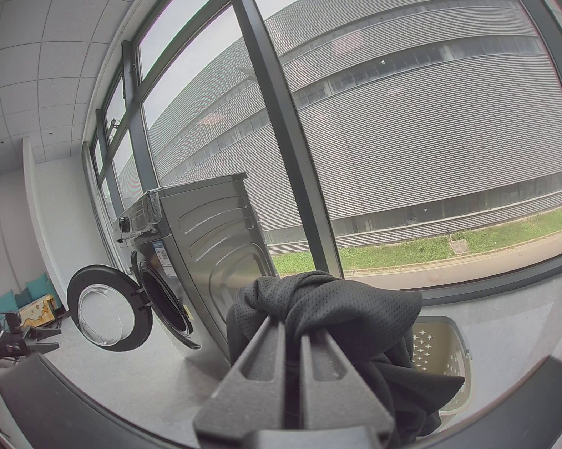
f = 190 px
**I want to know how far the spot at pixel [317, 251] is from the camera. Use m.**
0.824 metres

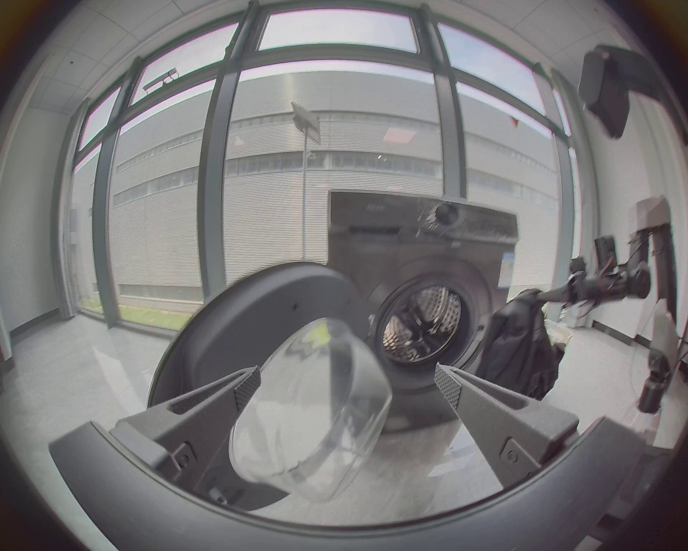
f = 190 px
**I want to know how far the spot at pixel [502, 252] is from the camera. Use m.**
0.448 metres

